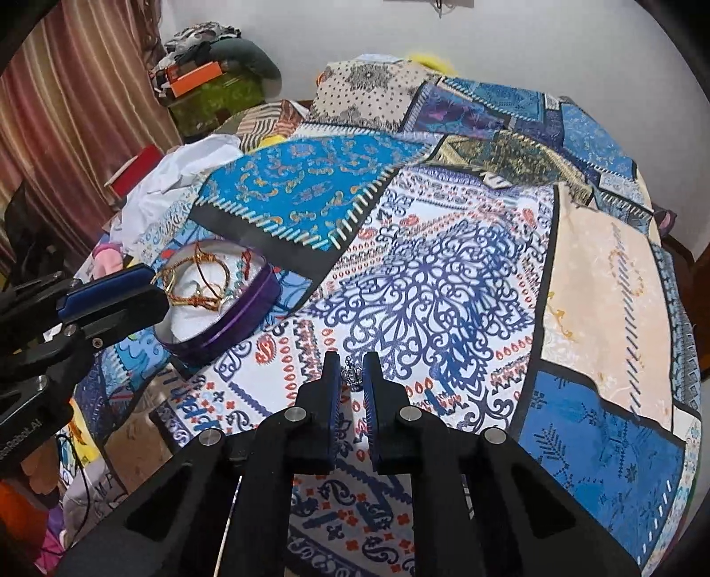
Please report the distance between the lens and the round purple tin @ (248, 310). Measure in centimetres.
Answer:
18.1cm
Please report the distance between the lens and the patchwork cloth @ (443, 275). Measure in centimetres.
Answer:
14.7cm
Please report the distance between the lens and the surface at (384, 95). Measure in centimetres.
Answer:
44.2cm
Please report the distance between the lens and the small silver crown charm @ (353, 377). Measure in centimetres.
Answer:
12.8cm
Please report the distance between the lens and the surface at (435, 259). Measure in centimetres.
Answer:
15.3cm
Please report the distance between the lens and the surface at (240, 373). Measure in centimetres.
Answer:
13.8cm
